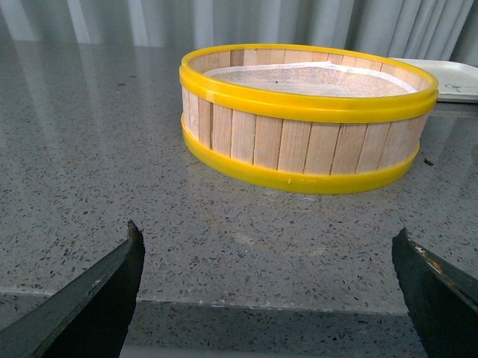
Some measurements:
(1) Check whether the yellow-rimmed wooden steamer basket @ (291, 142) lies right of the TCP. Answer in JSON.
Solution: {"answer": true}
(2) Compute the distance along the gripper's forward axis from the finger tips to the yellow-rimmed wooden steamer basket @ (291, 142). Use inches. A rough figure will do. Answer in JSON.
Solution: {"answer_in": 4}
